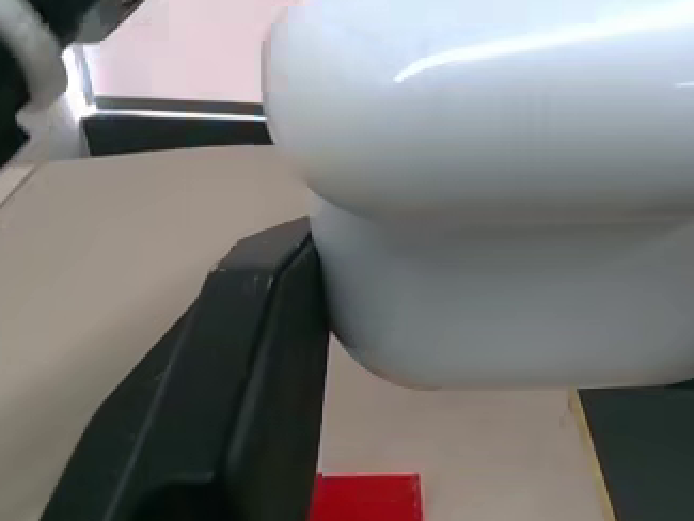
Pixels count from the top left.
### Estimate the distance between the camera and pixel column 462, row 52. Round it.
0.07 m

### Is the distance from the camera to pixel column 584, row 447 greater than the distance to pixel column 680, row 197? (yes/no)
yes

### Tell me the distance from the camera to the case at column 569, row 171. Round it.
0.07 m

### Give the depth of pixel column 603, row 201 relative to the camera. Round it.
0.07 m

